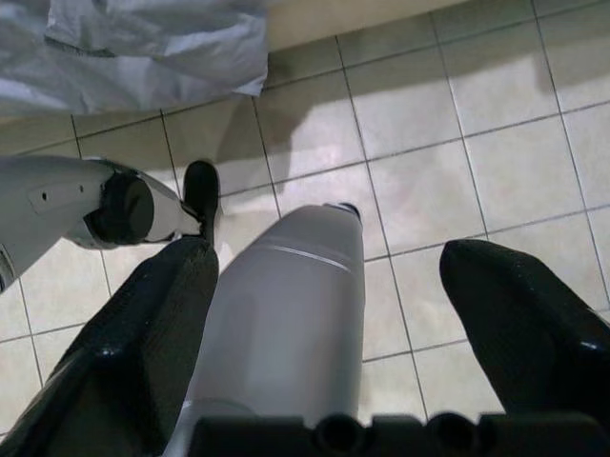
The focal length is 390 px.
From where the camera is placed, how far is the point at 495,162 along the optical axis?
667 millimetres

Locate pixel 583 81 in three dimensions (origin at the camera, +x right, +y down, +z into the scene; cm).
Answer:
(47.8, -24.6, 65.3)

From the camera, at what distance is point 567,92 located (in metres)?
0.656

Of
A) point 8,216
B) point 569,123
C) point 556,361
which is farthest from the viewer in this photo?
point 569,123

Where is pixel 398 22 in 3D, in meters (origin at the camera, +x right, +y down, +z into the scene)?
(0.162, -0.350, 0.659)

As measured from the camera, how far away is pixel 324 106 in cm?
67.5

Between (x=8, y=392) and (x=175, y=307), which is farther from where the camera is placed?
(x=8, y=392)

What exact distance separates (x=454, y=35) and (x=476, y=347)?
2.313 feet

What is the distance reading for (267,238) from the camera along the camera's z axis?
0.698ft

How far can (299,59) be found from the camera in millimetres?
671

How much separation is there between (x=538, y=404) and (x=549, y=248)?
71.4 centimetres

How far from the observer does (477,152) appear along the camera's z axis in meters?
0.668

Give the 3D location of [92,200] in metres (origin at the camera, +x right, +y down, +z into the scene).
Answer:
(-0.188, -0.022, 0.340)

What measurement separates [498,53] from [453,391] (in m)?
0.598

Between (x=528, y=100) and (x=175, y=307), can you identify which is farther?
(x=528, y=100)

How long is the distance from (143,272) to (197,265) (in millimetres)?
14

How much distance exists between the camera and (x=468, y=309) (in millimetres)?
92

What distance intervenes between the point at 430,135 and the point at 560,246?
299 millimetres

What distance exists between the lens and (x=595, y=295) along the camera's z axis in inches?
26.24

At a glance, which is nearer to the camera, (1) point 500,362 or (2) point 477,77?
(1) point 500,362

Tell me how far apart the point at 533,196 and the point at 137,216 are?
0.634 meters

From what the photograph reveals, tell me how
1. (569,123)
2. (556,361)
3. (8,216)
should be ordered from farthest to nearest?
1. (569,123)
2. (8,216)
3. (556,361)

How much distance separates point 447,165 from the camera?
0.670 m
